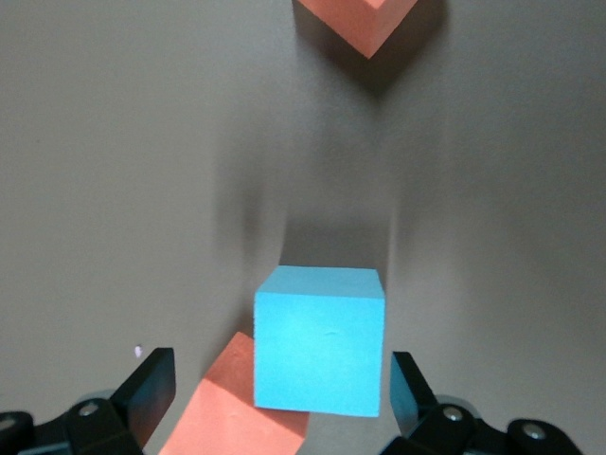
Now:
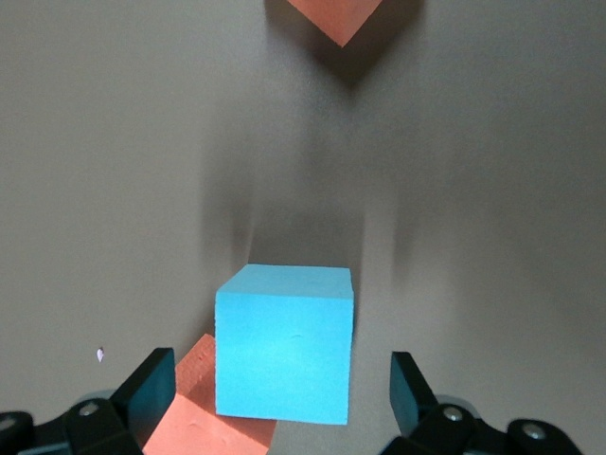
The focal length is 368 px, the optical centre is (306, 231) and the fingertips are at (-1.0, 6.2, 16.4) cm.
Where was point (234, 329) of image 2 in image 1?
[272, 327]
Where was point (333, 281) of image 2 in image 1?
[364, 281]
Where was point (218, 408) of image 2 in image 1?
[256, 400]
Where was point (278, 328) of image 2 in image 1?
[313, 326]
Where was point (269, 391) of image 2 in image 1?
[304, 384]
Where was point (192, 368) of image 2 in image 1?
[229, 364]
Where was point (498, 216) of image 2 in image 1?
[519, 218]
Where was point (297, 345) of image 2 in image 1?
[331, 342]
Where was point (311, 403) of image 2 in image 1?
[344, 396]
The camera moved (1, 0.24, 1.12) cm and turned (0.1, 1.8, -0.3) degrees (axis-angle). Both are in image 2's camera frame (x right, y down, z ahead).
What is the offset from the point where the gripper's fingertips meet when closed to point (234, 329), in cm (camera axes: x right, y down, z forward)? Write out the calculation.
Same point in image 1: (272, 327)
Lens distortion: small
Without the rotation = (272, 327) rotated by (-0.1, -1.8, 0.3) degrees = (260, 328)
Parallax in x = 260 − 234 = 26 px
Pixels from centre = 260 − 306 = -46 px
Depth = (focal length × move right − pixels from centre × move ahead) / parallax = (368 × 1 − (-46) × 1.12) / 26 = (368 − (-51.52)) / 26 = 419.52 / 26 = 16.1 cm
Right of the camera = (x − centre x) × depth / focal length = (234 − 306) × 16.1 / 368 = -3.1 cm
Down from the camera = (y − centre y) × depth / focal length = (329 − 231) × 16.1 / 368 = 4.3 cm
From the fingertips = (right, down, depth) − fingertips = (-3.1, 4.3, 16.1) − (-1.0, 6.2, 16.4) = (-2.1, -1.9, -0.3) cm
If I closed now, would that point be between the fingertips? no
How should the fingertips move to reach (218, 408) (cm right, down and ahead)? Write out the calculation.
Same point in image 1: (256, 400)
Lens distortion: small
Without the rotation = (256, 400) rotated by (-0.1, -1.8, 0.3) degrees = (243, 401)
Parallax in x = 243 − 218 = 25 px
Pixels from centre = 243 − 306 = -63 px
Depth = (focal length × move right − pixels from centre × move ahead) / parallax = (368 × 1 − (-63) × 1.12) / 25 = (368 − (-70.56)) / 25 = 438.56 / 25 = 17.5 cm
Right of the camera = (x − centre x) × depth / focal length = (218 − 306) × 17.5 / 368 = -4.2 cm
Down from the camera = (y − centre y) × depth / focal length = (408 − 231) × 17.5 / 368 = 8.4 cm
From the fingertips = (right, down, depth) − fingertips = (-4.2, 8.4, 17.5) − (-1.0, 6.2, 16.4) = (-3.2, 2.2, 1.1) cm
If I closed now, would that point be between the fingertips? no
